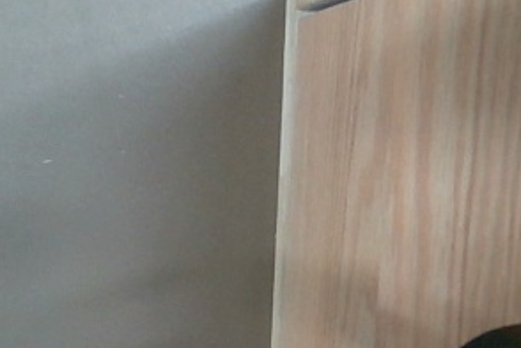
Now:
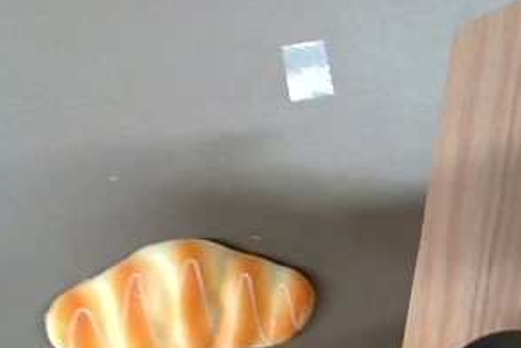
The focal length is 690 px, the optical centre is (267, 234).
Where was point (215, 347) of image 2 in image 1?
out of view
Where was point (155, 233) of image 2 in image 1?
out of view
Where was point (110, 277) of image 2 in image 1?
out of view
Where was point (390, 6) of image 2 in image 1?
out of view
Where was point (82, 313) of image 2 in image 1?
out of view
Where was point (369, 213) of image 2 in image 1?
out of view
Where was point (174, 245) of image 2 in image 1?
out of view
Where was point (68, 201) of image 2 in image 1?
out of view
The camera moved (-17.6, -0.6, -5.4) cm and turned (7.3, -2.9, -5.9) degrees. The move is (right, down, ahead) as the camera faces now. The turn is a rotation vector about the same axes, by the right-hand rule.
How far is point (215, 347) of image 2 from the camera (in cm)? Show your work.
In image 1: out of view, so can't triangulate
Depth by eye ≈ 34.6 cm
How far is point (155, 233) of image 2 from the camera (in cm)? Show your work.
In image 1: out of view, so can't triangulate
Depth by eye ≈ 36.3 cm
